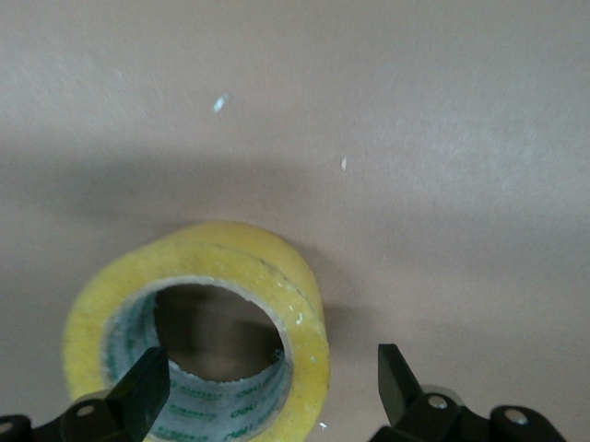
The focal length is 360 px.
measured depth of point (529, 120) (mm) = 163
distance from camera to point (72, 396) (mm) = 146
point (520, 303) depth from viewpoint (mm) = 178
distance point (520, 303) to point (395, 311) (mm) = 63
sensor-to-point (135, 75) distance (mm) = 166
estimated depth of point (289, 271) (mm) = 146
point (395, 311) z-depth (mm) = 181
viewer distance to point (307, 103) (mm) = 165
